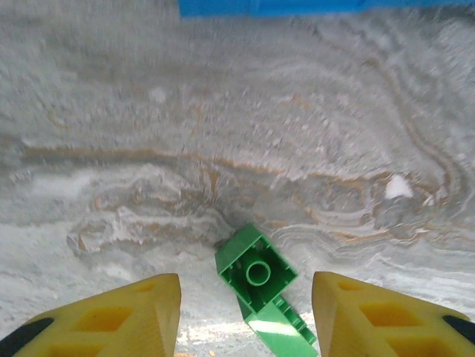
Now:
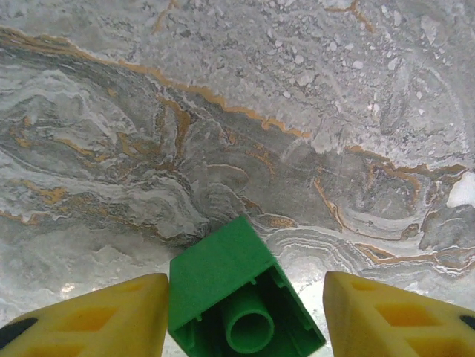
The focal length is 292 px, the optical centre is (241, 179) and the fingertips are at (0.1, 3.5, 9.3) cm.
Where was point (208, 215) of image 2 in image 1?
[235, 226]
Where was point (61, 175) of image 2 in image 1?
[156, 216]
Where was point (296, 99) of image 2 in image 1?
[273, 153]
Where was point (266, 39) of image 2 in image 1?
[249, 126]
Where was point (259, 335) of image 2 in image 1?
[263, 276]
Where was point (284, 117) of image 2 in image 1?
[268, 164]
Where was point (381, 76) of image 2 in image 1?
[320, 130]
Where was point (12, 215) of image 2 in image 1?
[134, 241]
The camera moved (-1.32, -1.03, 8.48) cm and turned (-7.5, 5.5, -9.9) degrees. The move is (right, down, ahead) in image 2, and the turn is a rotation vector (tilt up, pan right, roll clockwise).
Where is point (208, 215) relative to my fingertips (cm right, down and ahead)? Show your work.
Match in image 1: (235, 226)
Lens distortion: small
With the camera's turn undone = (235, 226) rotated by (7.5, -5.5, 9.9) degrees = (202, 184)
Disparity in y = 184 - 215 = -31 px
Pixels from centre = 184 - 179 = 5 px
Depth = (focal length · move down - pixels from centre · move ahead) / disparity = (292 · (-1.03) - 5 · 8.48) / (-31) = (-300.76 - 42.4) / (-31) = -343.16 / (-31) = 11.1 cm
Right of the camera = (x - centre x) · depth / focal length = (208 - 241) · 11.1 / 292 = -1.3 cm
Down from the camera = (y - centre y) · depth / focal length = (215 - 179) · 11.1 / 292 = 1.4 cm
From the fingertips = (right, down, depth) - fingertips = (-1.3, 1.4, 11.1) - (0.1, 3.5, 9.3) = (-1.4, -2.1, 1.8) cm
Between the fingers? no
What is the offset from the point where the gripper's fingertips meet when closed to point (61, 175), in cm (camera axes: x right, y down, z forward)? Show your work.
Match in image 1: (156, 216)
Lens distortion: small
With the camera's turn undone = (156, 216) rotated by (7.5, -5.5, 9.9) degrees = (123, 160)
Disparity in x = 123 - 61 = 62 px
Pixels from centre = 123 - 241 = -118 px
Depth = (focal length · move right - pixels from centre · move ahead) / disparity = (292 · (-1.32) - (-118) · 8.48) / 62 = (-385.44 - (-1000.64)) / 62 = 615.2 / 62 = 9.9 cm
Right of the camera = (x - centre x) · depth / focal length = (61 - 241) · 9.9 / 292 = -6.1 cm
Down from the camera = (y - centre y) · depth / focal length = (175 - 179) · 9.9 / 292 = -0.1 cm
From the fingertips = (right, down, depth) - fingertips = (-6.1, -0.1, 9.9) - (0.1, 3.5, 9.3) = (-6.2, -3.6, 0.6) cm
Between the fingers? no
